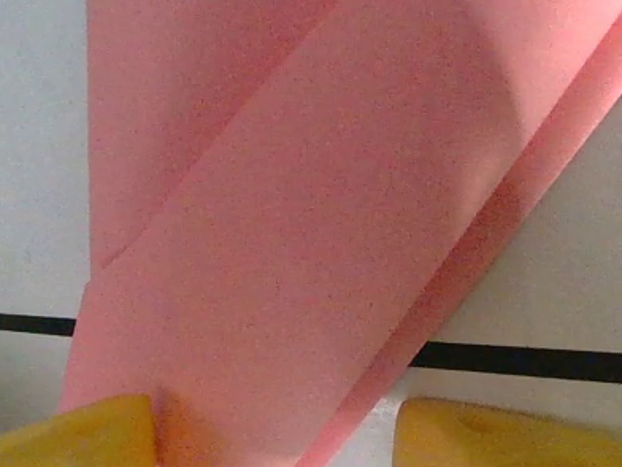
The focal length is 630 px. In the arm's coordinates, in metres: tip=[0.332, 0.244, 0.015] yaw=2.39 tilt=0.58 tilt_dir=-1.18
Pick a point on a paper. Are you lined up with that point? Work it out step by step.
Paper: at (364, 170)
Where the gripper would land: (281, 424)
Offset right in the picture ≈ 0.015 m
Offset up in the picture ≈ 0.040 m
Picture right, in the arm's axes = (cos(yaw), sin(yaw)) = (cos(2.39), sin(2.39)) = (-0.731, 0.683)
Picture up, in the arm's axes = (-sin(yaw), cos(yaw)) = (-0.683, -0.731)
Move = offset right × picture right + offset up × picture up = 0.015 × (-0.731, 0.683) + 0.040 × (-0.683, -0.731) = (-0.038, -0.019) m
New position = tip + move = (0.332, 0.244) + (-0.038, -0.019) = (0.294, 0.225) m
Length of the move = √((-0.038)² + (-0.019)²) = 0.042 m
Lined up (within 0.02 m)? 0.042 ≥ 0.02, so no
